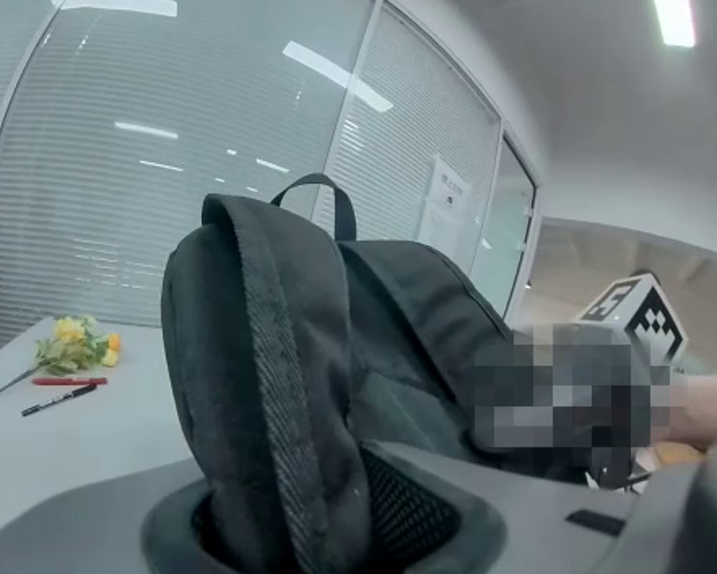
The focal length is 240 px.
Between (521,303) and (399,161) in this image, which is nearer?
(399,161)

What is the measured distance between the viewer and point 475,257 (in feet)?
4.950

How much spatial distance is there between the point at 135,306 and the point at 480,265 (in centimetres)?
182.6

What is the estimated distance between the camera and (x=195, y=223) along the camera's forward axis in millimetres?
620

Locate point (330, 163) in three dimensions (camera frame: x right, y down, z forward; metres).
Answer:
(-0.088, -0.443, 0.844)

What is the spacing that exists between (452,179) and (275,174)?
0.931 meters

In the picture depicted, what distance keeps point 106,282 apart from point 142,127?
0.453 meters

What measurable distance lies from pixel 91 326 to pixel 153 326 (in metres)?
0.269

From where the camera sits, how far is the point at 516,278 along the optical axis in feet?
6.905

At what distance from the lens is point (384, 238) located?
1.052 meters

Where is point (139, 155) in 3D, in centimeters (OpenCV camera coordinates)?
(-57.8, -39.5, 48.7)

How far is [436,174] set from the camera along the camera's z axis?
1.175 metres

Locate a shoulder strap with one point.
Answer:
(285,449)

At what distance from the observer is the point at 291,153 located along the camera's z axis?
2.480ft

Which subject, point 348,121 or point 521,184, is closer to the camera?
point 348,121

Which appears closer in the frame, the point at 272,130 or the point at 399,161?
the point at 272,130

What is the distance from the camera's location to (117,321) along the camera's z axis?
50.9 cm

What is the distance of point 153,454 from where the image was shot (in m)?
0.208
